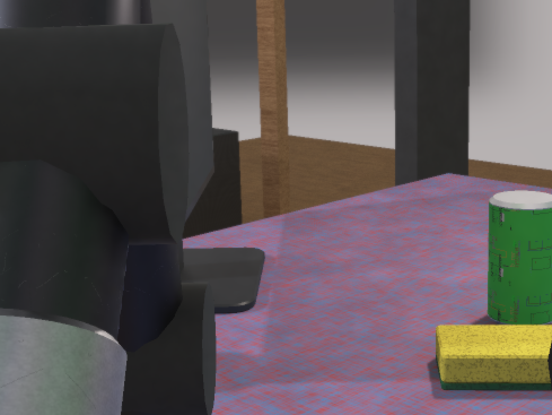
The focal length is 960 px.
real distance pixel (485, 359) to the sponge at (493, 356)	7 millimetres.
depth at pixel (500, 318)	917 millimetres.
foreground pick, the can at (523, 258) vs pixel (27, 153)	Pixel (27, 153).
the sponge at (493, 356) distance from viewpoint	772 millimetres.
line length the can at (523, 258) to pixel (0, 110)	686 millimetres.
